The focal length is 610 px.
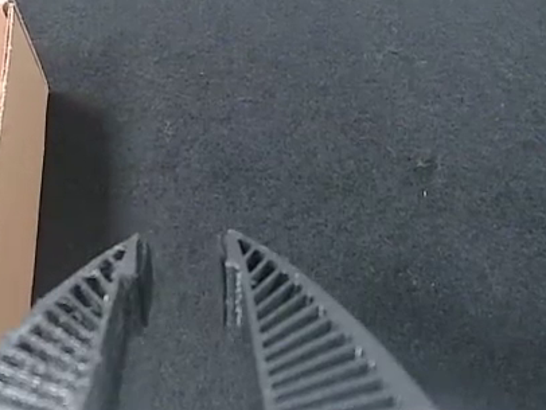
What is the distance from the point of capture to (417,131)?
0.837ft

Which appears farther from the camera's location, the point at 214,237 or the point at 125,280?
the point at 214,237

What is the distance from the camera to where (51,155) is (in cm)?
25.3

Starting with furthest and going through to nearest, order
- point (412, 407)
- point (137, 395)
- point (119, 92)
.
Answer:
point (119, 92)
point (137, 395)
point (412, 407)

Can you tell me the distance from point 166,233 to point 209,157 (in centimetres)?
3.9

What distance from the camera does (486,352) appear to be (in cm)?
20.6

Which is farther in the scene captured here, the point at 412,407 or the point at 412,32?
the point at 412,32

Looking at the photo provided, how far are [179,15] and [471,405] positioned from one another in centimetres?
21.4

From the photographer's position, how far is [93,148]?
0.253 metres

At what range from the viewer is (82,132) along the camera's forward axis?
25.8 centimetres

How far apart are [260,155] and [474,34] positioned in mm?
117

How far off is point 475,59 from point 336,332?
0.207 meters

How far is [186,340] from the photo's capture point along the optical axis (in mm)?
207

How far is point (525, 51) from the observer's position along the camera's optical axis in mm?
279

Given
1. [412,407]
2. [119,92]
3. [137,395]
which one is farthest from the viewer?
[119,92]

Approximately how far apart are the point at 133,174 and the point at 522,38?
18.2 cm

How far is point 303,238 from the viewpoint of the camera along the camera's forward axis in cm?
22.8

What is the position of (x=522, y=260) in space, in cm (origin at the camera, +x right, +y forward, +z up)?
(8.5, 22.4, -1.9)

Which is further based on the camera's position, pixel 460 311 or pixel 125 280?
pixel 460 311

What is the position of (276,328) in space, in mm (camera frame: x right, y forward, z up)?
(0, 106, -21)

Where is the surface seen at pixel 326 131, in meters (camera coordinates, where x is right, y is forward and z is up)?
(0.022, 0.256, 0.031)

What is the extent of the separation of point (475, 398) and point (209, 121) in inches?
5.63

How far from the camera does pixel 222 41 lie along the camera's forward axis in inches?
11.33
